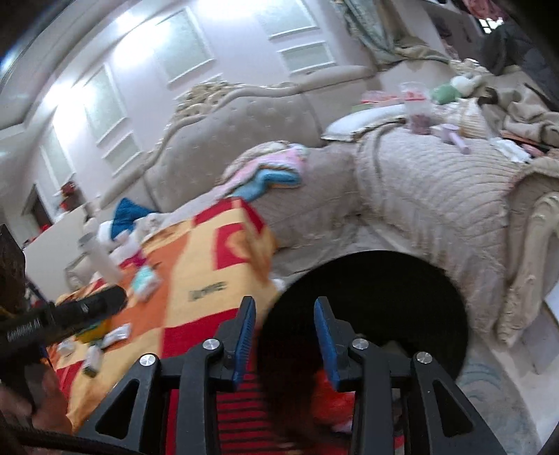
Prompt: quick q: the black round trash bin @ (402, 297) under 10 centimetres from the cam? Write 1 for yes and 0 for no.
Response: 0

Prompt: How far apart are the black round trash bin @ (402, 297) and the beige quilted sofa @ (419, 182) in real space, point to point (centimeters)? Use a full sentence.
Response: The vector from the black round trash bin @ (402, 297) to the beige quilted sofa @ (419, 182) has a length of 55.1 centimetres.

Prompt: Please report the distance between the lens and the white bottle @ (98, 256). (Unit: centimeters) Use a full sentence.
Response: The z-distance from the camera to the white bottle @ (98, 256) is 42.8 centimetres.

